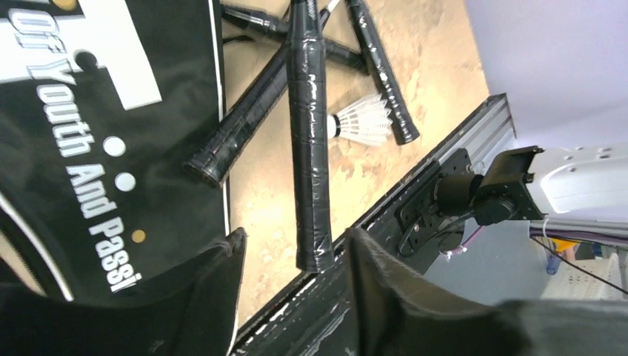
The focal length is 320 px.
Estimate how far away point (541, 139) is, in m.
0.63
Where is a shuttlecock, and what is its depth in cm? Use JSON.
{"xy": [361, 122], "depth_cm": 35.3}
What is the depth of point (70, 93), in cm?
18.3
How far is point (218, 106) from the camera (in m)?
0.25
